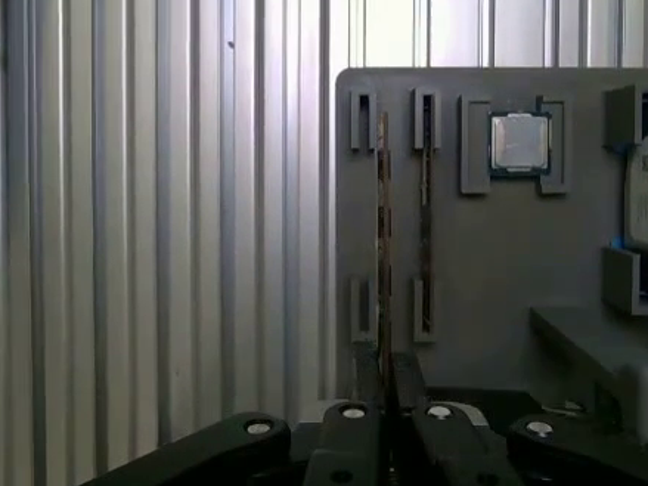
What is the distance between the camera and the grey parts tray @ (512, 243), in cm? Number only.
34.8

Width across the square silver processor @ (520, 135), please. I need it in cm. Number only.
3.4

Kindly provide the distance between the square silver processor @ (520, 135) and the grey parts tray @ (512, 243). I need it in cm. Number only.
6.4

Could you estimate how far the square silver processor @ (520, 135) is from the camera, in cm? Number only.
33.4

